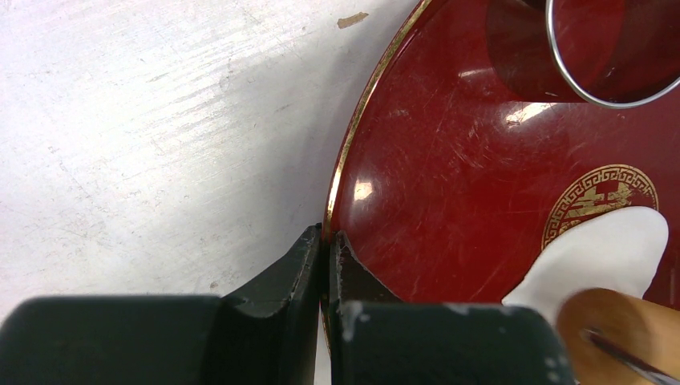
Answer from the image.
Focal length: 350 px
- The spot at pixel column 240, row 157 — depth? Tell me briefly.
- Around 13.6 cm.
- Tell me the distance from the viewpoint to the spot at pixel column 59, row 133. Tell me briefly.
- That's 12.2 cm.
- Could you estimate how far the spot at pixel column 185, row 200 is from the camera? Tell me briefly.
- Roughly 13.6 cm.
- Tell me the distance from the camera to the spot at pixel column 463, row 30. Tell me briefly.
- 13.8 cm, roughly.
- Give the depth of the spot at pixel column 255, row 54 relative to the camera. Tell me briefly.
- 12.6 cm, roughly.
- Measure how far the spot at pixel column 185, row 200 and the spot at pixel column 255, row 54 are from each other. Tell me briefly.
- ~6.2 cm
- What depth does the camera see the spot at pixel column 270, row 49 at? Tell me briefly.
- I'd say 12.7 cm.
